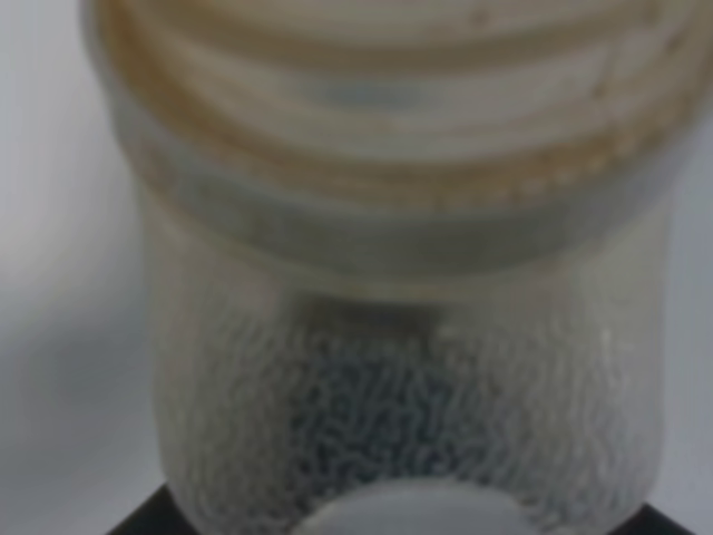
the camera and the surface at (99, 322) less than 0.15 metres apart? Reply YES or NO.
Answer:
NO
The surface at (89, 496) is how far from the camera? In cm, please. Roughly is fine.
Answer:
Close to 22 centimetres.
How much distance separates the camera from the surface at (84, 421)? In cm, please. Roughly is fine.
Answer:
It's roughly 23 centimetres from the lens.
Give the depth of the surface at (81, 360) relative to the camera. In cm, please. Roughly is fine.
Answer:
I'd estimate 24 centimetres.
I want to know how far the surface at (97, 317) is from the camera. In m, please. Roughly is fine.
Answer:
Estimated at 0.25 metres.
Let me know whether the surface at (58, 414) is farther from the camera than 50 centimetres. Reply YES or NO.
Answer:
NO
